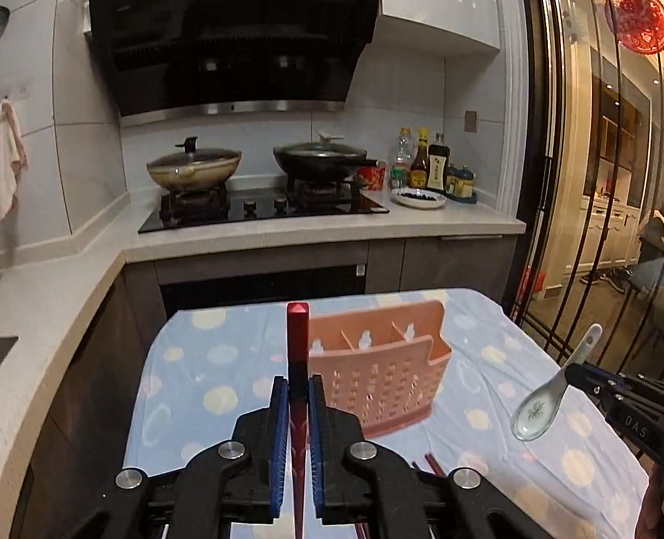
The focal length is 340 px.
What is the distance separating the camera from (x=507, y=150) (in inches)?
43.89

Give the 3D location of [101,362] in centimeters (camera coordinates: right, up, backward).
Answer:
(-47.6, -18.7, -55.8)

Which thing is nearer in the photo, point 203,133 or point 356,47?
point 356,47

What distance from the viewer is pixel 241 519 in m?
0.06

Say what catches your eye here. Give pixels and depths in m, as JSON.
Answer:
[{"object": "red chopstick", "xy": [296, 342], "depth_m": 0.108}, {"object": "pink perforated utensil holder", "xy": [384, 374], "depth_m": 0.327}]

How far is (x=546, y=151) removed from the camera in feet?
3.42

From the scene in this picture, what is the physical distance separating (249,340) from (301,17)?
96.4 cm

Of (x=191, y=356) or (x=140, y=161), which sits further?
(x=140, y=161)

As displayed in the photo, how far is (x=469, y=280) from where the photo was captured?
3.797 ft

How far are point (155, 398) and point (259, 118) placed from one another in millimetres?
1180

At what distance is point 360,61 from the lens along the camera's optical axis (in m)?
1.27

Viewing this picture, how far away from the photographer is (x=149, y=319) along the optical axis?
2.800 feet

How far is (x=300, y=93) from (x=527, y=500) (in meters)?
1.37

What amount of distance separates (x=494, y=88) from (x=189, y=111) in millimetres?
1208

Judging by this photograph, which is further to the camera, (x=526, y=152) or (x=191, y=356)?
(x=526, y=152)

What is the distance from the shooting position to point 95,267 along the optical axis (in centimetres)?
63.6

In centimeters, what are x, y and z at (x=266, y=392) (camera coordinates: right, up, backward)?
(-8.7, -16.6, -42.5)

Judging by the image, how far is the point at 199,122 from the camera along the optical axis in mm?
1182
